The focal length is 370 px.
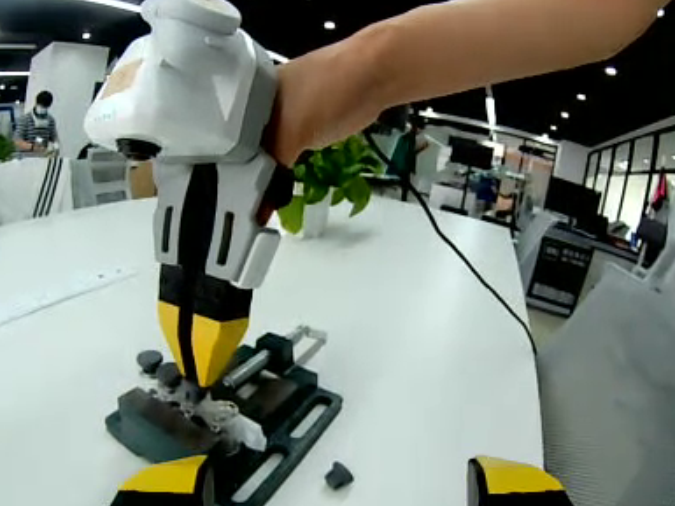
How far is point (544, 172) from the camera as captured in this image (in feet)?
17.954

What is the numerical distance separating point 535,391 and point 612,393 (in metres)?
0.106

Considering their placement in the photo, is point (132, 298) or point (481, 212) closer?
point (132, 298)

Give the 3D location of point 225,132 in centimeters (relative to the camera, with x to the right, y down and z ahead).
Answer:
(-4.8, -5.3, 15.0)

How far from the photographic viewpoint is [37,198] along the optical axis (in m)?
0.819

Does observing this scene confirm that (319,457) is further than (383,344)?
No

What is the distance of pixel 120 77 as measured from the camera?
4.96 inches

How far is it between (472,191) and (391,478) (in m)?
4.641

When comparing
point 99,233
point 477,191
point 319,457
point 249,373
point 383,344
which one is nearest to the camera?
point 319,457

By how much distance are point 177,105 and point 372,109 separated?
9.8 cm

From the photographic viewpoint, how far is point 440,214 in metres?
1.617

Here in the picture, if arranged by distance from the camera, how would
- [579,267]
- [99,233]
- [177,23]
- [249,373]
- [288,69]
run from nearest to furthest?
[177,23]
[288,69]
[249,373]
[99,233]
[579,267]

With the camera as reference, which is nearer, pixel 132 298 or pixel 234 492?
pixel 234 492

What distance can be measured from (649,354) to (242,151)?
363 millimetres

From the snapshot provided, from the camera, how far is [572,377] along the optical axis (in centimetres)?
33.3

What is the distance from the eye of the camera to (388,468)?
0.233m

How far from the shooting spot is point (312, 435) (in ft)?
0.827

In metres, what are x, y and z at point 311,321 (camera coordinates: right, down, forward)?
(-0.033, 0.084, 0.454)

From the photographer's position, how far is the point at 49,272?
0.477 m

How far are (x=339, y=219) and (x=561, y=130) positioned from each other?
6257 millimetres

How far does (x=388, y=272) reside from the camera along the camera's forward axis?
709mm

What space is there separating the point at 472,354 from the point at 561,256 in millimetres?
2639

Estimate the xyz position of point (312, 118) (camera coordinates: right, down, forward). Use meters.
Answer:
(-0.012, -0.067, 0.176)
